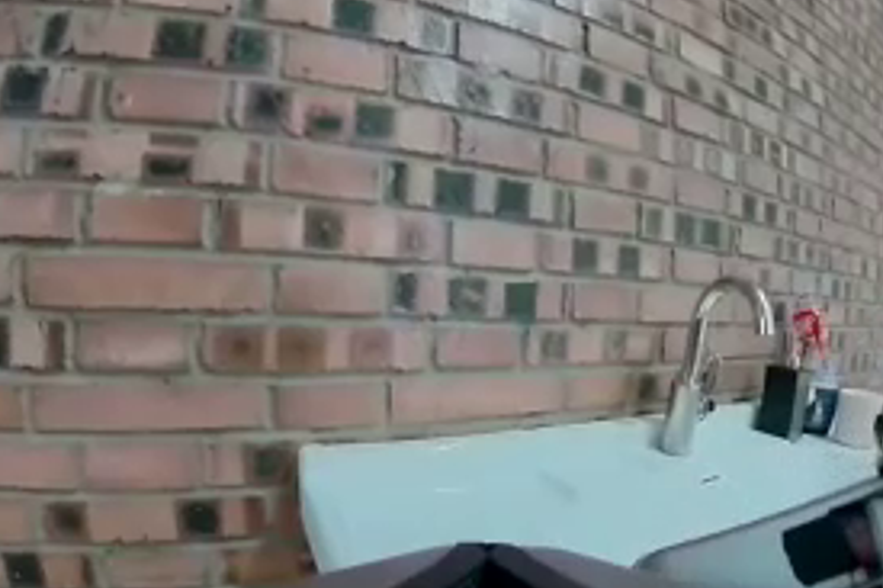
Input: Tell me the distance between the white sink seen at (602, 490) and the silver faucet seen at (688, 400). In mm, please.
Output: 197 mm.
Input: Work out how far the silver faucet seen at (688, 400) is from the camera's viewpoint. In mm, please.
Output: 636 mm.
